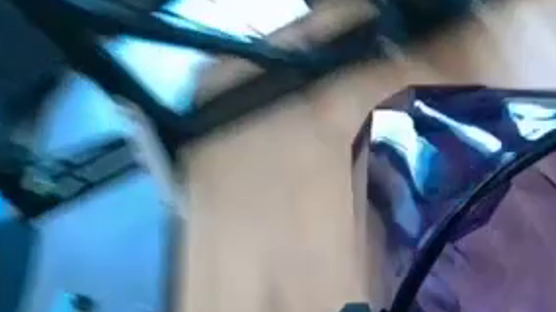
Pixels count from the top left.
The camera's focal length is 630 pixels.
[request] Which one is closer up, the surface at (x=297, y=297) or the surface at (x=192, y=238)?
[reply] surface at (x=297, y=297)
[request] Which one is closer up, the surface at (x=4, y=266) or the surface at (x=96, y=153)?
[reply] surface at (x=96, y=153)
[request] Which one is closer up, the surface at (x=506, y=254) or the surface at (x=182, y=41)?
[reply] surface at (x=506, y=254)
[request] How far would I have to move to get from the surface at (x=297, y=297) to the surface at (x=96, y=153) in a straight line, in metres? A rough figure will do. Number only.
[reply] 0.48
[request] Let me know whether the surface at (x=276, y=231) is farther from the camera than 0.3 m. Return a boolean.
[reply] True
